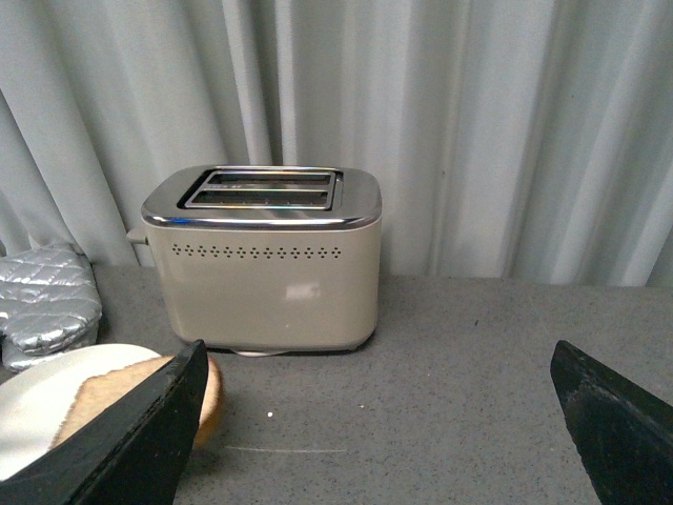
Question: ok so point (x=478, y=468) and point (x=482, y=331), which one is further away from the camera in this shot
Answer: Point (x=482, y=331) is further away.

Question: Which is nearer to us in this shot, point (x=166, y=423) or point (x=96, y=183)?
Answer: Point (x=166, y=423) is nearer.

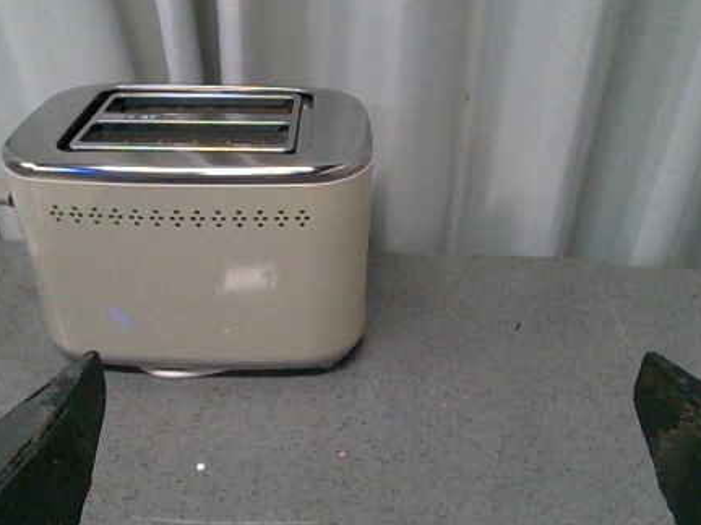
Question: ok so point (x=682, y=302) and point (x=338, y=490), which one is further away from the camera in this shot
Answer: Point (x=682, y=302) is further away.

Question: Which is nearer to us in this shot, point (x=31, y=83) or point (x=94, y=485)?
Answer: Point (x=94, y=485) is nearer.

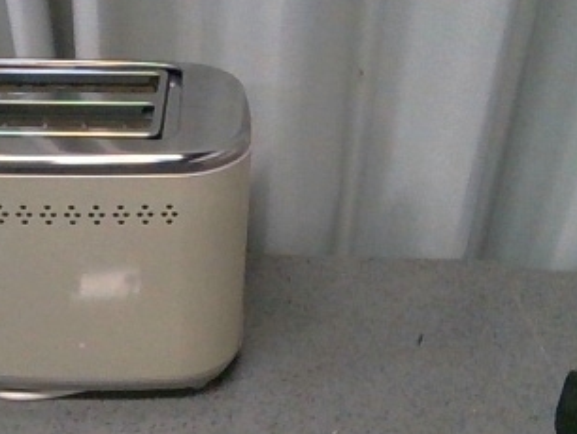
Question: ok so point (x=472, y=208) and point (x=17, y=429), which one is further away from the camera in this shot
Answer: Point (x=472, y=208) is further away.

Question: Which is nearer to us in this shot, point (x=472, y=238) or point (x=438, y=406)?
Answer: Point (x=438, y=406) is nearer.

